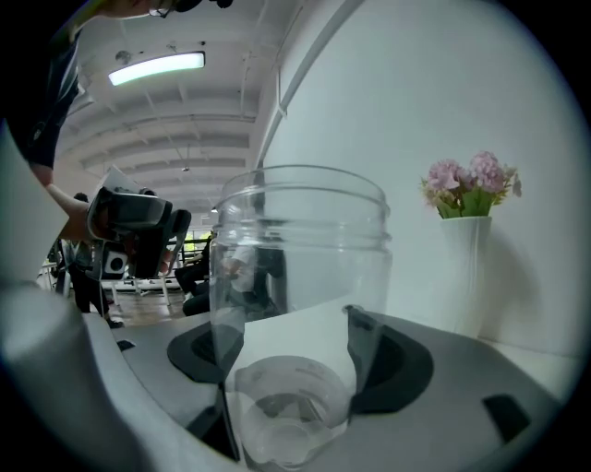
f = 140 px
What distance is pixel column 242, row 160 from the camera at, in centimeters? 425.8
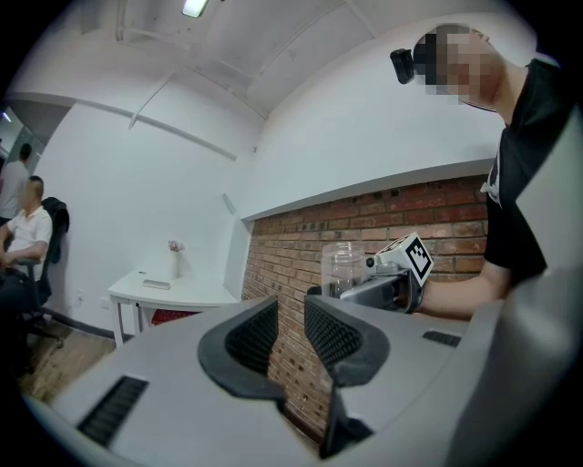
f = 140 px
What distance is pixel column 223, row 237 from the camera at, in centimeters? 133.2
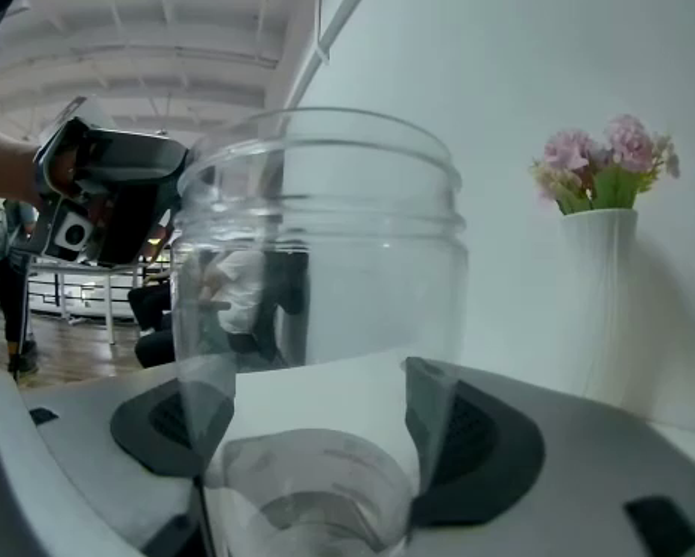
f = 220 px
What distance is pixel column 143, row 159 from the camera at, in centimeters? 9.9
